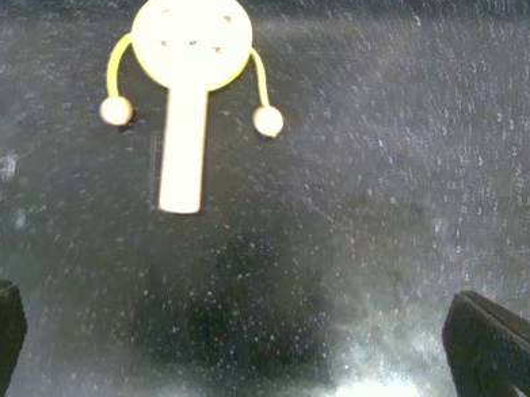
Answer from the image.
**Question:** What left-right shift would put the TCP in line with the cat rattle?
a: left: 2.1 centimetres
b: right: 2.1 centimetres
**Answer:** a

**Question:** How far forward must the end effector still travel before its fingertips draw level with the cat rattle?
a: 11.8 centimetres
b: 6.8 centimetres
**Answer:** a

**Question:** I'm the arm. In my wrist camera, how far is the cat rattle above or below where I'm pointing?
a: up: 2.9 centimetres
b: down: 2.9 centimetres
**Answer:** a

